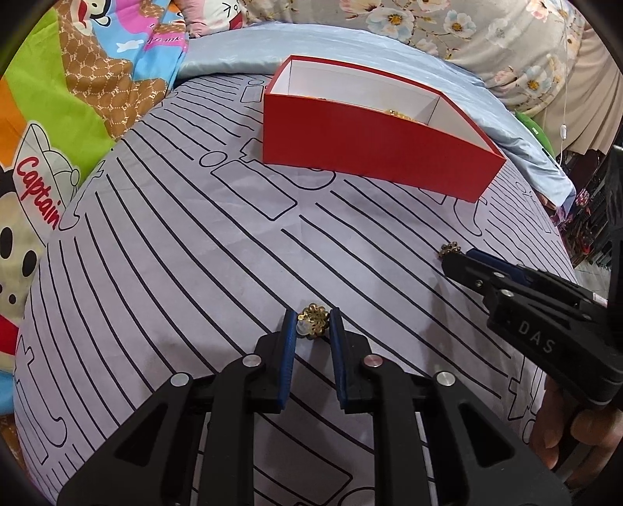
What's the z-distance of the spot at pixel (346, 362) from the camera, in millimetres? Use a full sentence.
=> The image puts the spot at pixel (346, 362) at a depth of 79 mm.
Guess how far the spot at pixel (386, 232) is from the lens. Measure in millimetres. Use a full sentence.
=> The distance between the camera and the spot at pixel (386, 232) comes out to 175 mm.
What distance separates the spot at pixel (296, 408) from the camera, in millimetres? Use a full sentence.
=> In camera coordinates, the spot at pixel (296, 408) has a depth of 104 mm.
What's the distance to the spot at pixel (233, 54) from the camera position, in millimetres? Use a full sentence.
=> The spot at pixel (233, 54) sits 323 mm from the camera.
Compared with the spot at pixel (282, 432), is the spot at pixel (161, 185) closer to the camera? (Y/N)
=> N
